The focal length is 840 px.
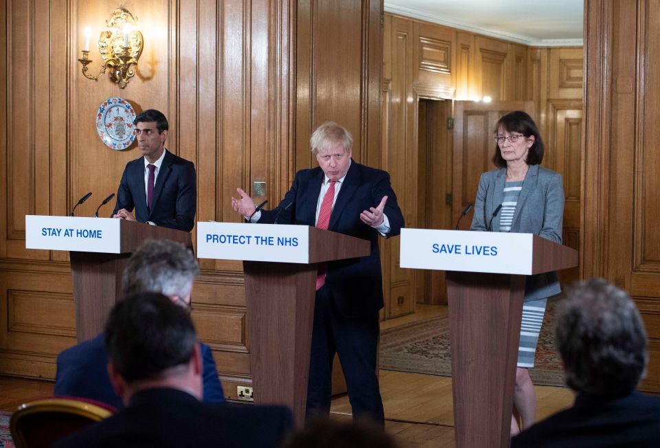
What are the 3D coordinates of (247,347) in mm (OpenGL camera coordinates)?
(-519, -779, -5320)

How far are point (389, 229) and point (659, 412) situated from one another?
2.28 m

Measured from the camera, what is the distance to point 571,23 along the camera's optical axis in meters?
10.3

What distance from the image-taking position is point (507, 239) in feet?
9.19

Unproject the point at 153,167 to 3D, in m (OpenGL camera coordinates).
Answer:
(-0.97, 0.31, -4.64)

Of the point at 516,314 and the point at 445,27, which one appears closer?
the point at 516,314

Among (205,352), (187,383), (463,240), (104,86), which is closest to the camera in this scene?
(187,383)

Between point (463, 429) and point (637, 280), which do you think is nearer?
point (463, 429)

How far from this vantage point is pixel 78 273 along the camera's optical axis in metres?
4.00

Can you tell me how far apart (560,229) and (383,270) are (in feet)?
17.4

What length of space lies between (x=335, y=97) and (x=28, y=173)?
7.54ft

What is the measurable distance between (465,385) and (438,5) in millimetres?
6897

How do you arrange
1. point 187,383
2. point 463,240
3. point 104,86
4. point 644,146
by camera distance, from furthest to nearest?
point 104,86 > point 644,146 > point 463,240 > point 187,383

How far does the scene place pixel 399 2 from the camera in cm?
914

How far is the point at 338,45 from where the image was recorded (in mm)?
5438

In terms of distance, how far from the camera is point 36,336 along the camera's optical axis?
602 cm

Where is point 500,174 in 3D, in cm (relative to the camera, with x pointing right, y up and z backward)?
(77, 22, -380)

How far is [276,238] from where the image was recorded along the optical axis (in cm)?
333

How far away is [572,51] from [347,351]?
8608mm

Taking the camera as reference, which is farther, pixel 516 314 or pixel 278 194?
pixel 278 194

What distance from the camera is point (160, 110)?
5562 millimetres

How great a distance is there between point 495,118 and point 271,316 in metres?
6.61

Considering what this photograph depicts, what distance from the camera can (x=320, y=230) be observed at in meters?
3.34
